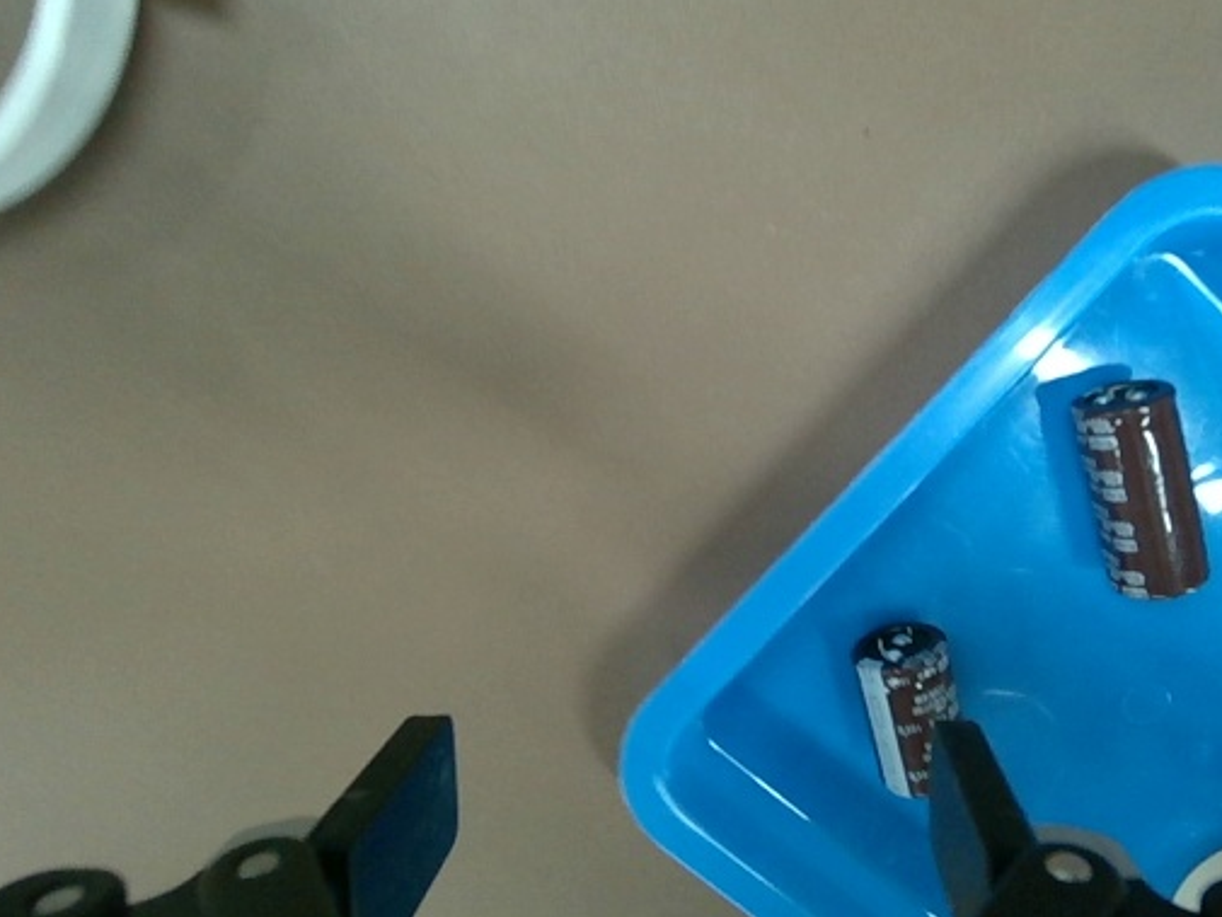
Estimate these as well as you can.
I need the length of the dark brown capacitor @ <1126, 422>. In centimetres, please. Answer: about 6.5 cm
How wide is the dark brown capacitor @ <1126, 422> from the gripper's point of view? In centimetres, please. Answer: about 2.7 cm
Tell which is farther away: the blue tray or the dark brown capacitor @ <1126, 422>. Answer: the blue tray
